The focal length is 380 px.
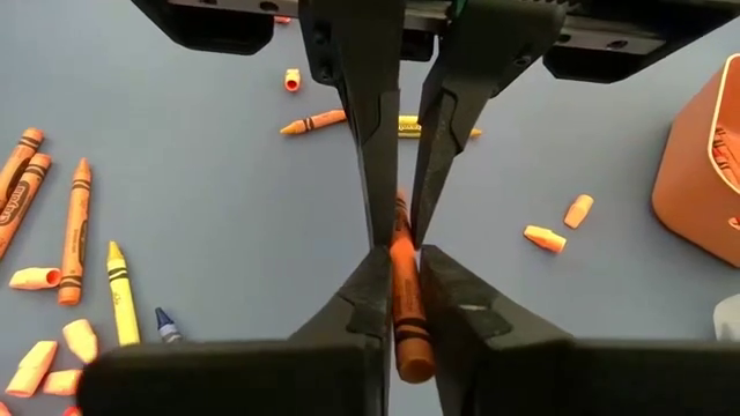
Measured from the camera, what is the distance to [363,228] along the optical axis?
0.781 feet

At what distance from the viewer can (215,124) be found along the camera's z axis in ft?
0.860

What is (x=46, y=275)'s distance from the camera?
0.191 metres

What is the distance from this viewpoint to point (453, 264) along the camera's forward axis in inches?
3.62

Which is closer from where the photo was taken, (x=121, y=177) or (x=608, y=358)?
(x=608, y=358)

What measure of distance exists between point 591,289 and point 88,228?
0.306 metres

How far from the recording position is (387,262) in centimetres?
9.3

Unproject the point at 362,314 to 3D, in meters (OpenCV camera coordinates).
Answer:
(-0.001, 0.019, 0.067)

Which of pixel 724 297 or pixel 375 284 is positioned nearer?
pixel 375 284

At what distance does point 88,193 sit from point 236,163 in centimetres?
8.6

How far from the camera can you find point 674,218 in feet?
0.839

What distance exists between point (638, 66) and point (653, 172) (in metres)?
0.194

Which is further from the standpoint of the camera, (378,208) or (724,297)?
(724,297)

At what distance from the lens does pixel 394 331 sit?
0.087 m

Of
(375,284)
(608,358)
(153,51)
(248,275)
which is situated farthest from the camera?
(153,51)

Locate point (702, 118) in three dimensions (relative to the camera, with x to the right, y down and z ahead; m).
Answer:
(0.230, -0.061, 0.257)

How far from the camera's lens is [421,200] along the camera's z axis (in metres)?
0.116

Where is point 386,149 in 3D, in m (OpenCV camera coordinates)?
(0.005, -0.017, 0.112)

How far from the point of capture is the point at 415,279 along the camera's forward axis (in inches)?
3.97

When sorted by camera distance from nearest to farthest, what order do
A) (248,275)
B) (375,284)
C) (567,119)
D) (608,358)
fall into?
(608,358) < (375,284) < (248,275) < (567,119)

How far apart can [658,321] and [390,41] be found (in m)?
0.246

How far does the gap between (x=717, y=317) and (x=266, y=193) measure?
0.970 feet

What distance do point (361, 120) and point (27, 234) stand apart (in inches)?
8.57
